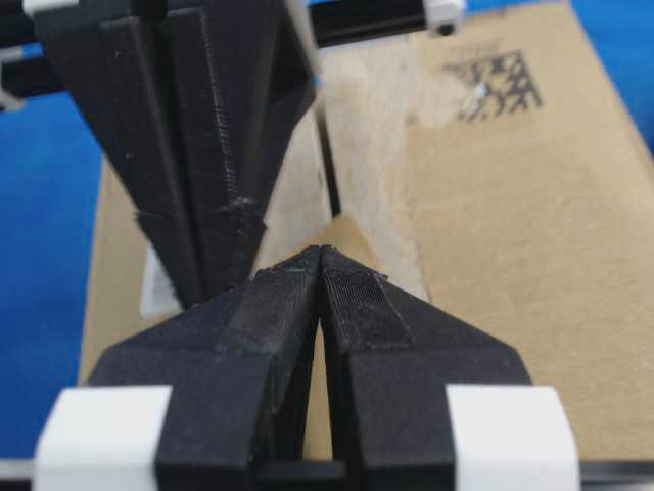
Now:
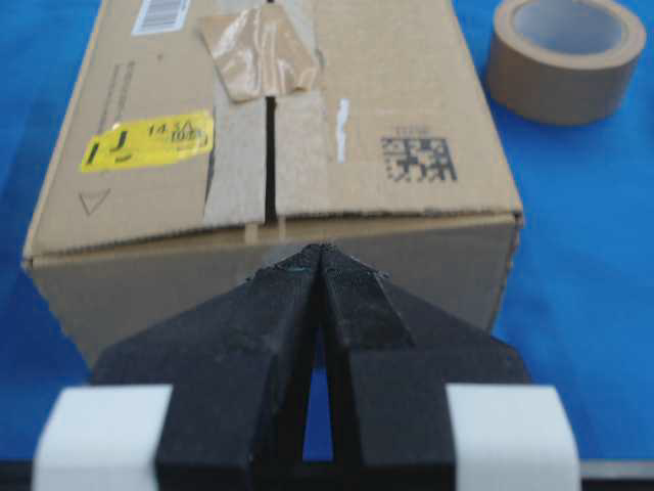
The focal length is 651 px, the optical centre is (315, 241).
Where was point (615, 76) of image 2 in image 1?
out of view
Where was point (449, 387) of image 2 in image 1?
on the gripper
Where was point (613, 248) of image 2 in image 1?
out of view
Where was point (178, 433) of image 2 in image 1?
on the gripper
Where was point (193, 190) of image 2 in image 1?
out of view
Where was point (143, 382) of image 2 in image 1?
on the gripper
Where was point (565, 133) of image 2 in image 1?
out of view
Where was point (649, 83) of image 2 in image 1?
out of view
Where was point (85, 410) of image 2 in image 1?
on the gripper
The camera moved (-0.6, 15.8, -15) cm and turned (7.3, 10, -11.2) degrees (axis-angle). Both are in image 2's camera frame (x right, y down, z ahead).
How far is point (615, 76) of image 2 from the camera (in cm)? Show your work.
In image 1: out of view, so can't triangulate
Depth ≈ 42.4 cm
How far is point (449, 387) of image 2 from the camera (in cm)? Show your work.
In image 1: it moves with the camera, so can't triangulate
Depth ≈ 6.8 cm
